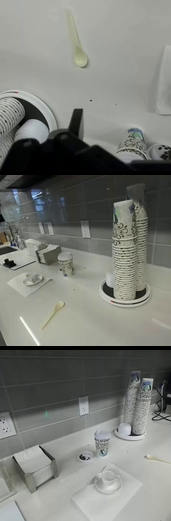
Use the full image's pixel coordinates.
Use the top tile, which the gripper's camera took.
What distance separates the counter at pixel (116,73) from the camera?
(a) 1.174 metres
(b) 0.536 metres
(b)
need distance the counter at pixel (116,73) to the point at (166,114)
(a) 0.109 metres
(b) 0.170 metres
(b)
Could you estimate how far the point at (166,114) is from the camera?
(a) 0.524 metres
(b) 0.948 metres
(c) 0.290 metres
(a)
